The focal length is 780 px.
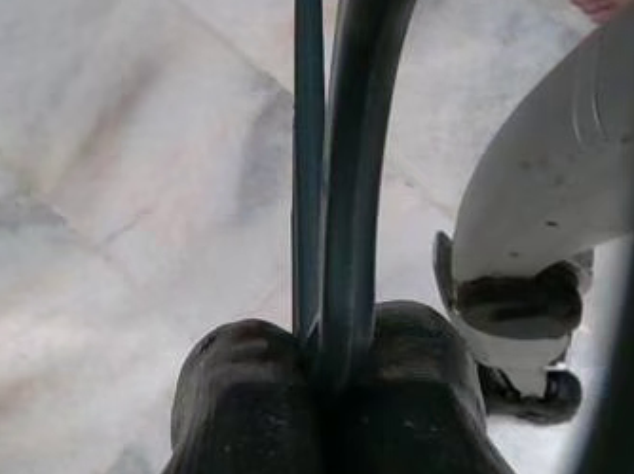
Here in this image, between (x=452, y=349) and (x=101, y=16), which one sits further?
(x=101, y=16)

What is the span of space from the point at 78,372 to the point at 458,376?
2.719 feet

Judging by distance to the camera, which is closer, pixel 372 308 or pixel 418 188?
pixel 372 308

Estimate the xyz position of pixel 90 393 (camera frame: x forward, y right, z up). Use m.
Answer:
(0.836, -0.252, -0.174)

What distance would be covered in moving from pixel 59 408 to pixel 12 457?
0.073 m

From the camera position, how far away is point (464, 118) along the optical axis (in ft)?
3.286

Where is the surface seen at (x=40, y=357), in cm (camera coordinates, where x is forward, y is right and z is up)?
(85.4, -31.4, -13.7)

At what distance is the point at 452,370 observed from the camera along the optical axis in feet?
0.261

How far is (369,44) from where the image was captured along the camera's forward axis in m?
0.076

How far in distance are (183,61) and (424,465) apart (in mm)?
1002

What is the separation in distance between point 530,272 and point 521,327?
0.045 metres

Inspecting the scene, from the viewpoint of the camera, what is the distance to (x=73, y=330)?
2.847 feet

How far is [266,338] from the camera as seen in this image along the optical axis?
85 millimetres

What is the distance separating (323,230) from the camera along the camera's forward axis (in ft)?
0.270

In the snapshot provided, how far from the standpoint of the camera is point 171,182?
0.948m

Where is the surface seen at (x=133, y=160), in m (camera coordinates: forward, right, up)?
(0.961, -0.228, 0.095)

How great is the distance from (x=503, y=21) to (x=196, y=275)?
53.0 centimetres

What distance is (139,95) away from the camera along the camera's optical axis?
1002mm

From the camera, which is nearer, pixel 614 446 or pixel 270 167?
pixel 614 446

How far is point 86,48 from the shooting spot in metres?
1.035

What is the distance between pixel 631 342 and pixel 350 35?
4.1 centimetres
